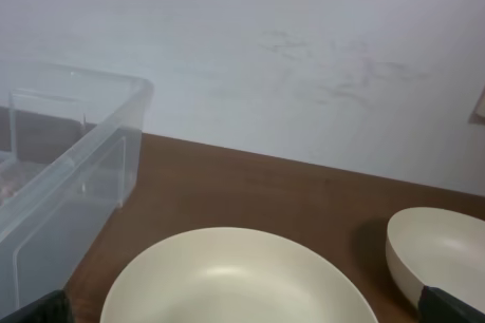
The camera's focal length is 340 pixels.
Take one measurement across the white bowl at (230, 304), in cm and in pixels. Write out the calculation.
Actual span ~ 19.8 cm
Edges: (106, 301), (365, 301)
Span in the image = 365 - 106 = 259 px
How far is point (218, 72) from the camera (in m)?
0.575
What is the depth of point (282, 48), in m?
0.548
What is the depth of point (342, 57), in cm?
54.4
